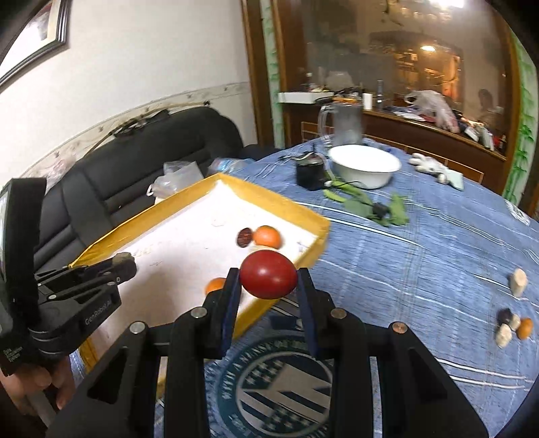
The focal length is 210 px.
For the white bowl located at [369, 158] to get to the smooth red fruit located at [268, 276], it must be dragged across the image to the left.
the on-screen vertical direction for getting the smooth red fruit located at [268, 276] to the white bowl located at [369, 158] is up
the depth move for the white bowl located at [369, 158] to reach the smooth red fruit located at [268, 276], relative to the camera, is closer
